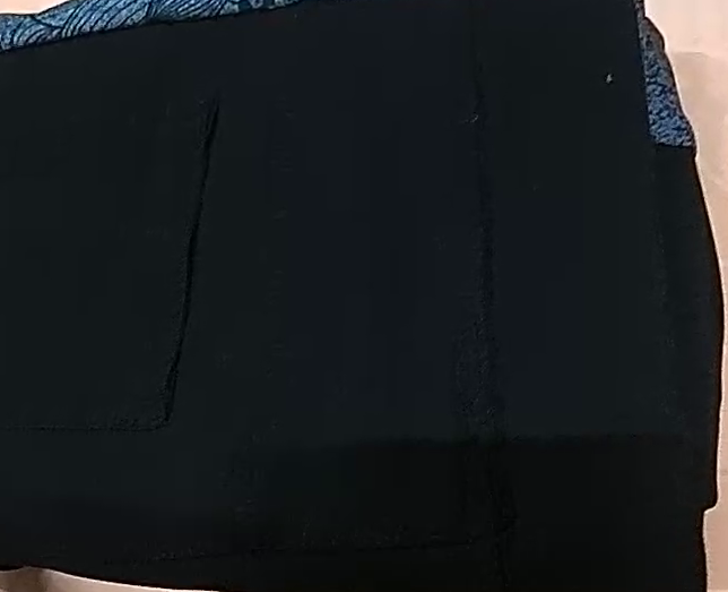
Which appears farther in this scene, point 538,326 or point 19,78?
point 19,78

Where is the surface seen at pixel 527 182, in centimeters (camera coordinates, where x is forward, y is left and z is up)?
(17.5, -4.1, 3.0)

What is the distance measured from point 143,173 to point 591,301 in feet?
0.436

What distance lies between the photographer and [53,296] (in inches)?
7.51

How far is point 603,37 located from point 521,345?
9.7 centimetres

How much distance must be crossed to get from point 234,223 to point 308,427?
0.199ft

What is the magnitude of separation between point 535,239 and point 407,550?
0.267 feet

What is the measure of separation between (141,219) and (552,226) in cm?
11.4

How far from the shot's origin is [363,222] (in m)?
0.180

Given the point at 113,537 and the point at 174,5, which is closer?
the point at 113,537

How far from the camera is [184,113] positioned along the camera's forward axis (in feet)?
0.673

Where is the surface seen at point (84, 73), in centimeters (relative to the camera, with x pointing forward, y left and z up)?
(22.1, 9.9, 7.9)

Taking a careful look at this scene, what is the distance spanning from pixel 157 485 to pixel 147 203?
0.080m

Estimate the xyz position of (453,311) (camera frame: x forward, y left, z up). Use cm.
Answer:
(16.6, -2.1, -0.4)

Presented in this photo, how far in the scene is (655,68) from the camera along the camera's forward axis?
7.80 inches

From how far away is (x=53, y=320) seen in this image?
0.616 feet

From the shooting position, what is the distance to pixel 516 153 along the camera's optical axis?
0.179m

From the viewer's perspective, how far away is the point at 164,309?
182 mm

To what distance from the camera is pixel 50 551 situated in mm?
172

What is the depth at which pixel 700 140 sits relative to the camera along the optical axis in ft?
0.821

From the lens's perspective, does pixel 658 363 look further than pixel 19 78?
No
